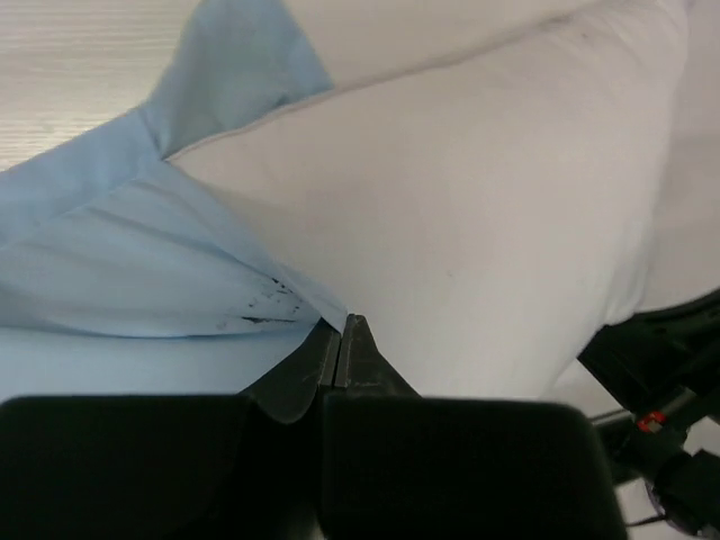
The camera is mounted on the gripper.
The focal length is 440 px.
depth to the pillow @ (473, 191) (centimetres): 33.1
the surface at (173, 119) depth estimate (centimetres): 29.3
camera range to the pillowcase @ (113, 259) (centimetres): 27.4
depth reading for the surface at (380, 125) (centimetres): 31.8
